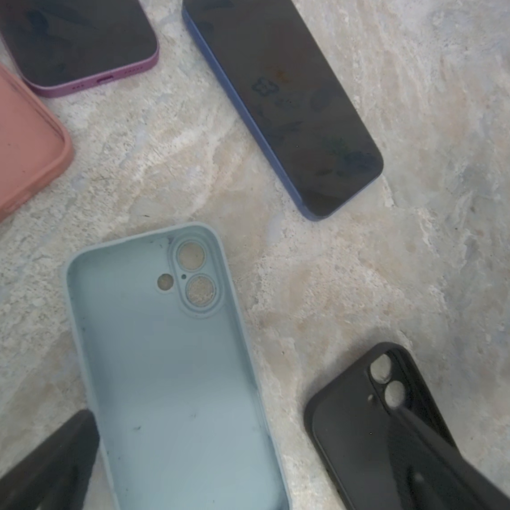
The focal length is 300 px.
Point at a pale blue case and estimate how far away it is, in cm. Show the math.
Location: (178, 372)
Edge pixels: (89, 407), (251, 364)
Apparent size = √((251 - 89)² + (407 - 364)²) = 168 px
Real size ≈ 7.8 cm
Distance = focal length × real size / apparent size = 300 × 7.8 / 168 = 13.9 cm
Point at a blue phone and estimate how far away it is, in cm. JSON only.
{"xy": [285, 98], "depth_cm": 18.6}
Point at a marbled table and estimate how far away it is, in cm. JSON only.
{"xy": [471, 209], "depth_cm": 23.0}
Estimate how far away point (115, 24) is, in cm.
16.0
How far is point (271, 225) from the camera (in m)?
0.18
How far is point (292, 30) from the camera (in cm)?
19.6
